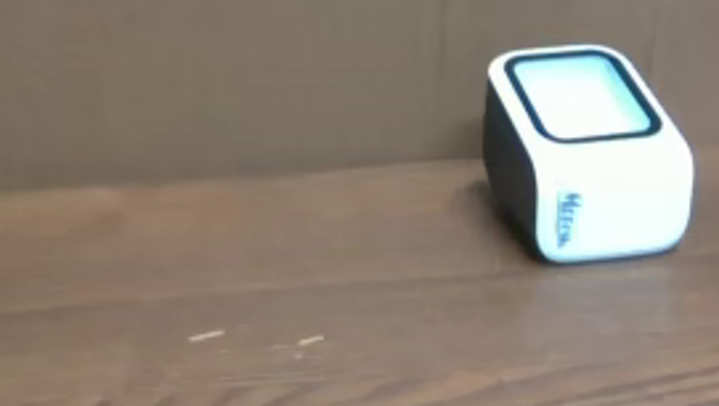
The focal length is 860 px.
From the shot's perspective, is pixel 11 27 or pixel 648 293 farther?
pixel 11 27

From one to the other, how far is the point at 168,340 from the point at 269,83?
0.24m

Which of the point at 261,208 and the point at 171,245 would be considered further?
the point at 261,208

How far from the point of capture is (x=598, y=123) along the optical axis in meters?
0.51

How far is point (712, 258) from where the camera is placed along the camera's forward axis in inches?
20.10

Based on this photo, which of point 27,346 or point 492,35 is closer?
point 27,346

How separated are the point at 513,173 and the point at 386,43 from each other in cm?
14.8

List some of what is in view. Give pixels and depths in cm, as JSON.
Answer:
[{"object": "brown cardboard wall", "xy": [57, 1], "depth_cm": 57.2}]

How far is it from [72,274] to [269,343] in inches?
5.47

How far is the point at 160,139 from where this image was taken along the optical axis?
0.62 meters

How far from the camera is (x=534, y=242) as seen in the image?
0.50m

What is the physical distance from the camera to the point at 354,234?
0.54 meters

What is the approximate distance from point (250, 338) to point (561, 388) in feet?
0.49

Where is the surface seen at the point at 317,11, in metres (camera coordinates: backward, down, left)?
(-0.598, -0.127, 0.031)

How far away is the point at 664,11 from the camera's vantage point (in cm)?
63.2

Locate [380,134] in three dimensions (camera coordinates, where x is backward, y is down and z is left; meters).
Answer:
(-0.641, -0.048, -0.013)

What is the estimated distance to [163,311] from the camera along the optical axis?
17.77 inches

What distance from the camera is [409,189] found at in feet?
1.96
